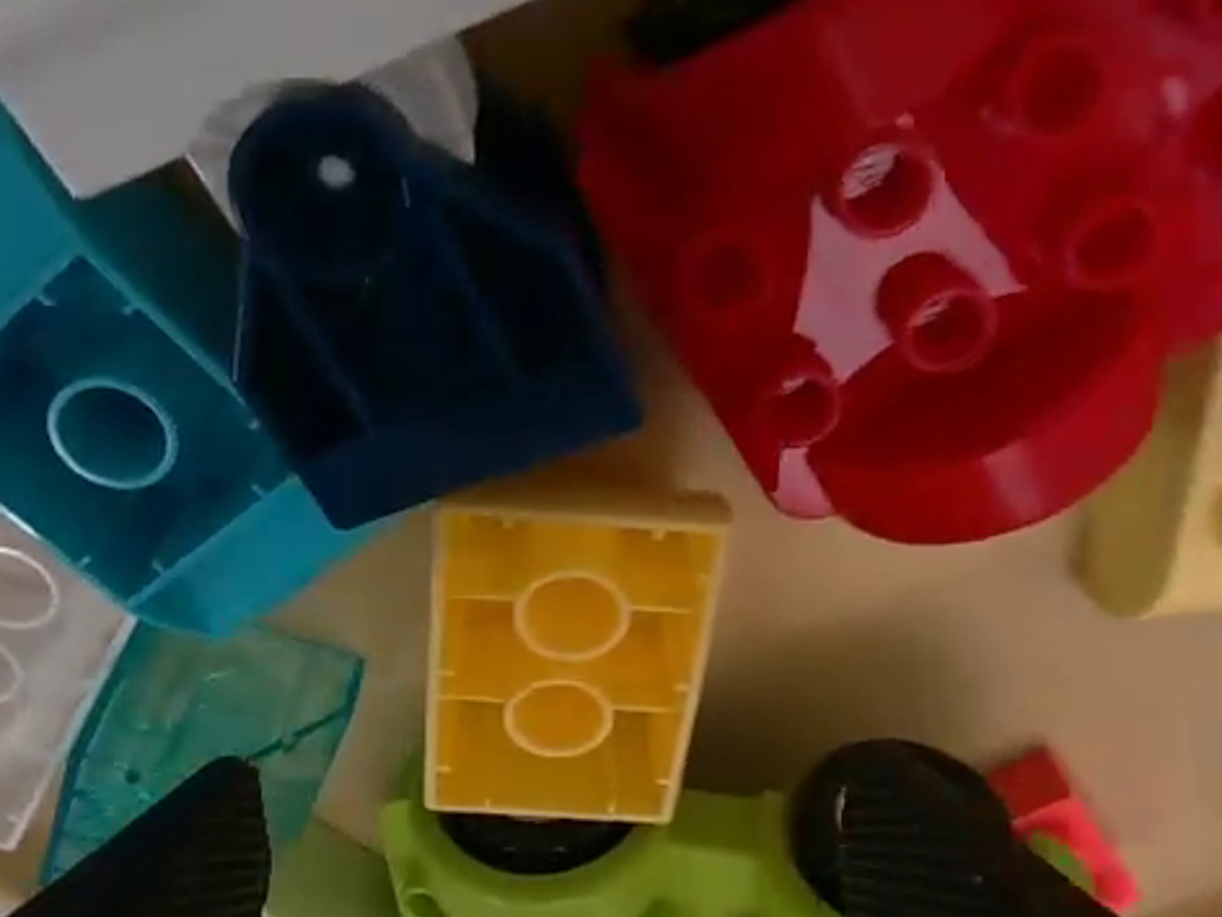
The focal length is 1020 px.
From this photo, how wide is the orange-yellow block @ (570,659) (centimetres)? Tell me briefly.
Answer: 3 centimetres, roughly.
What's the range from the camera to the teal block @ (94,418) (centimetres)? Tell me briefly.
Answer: Its depth is about 10 centimetres.
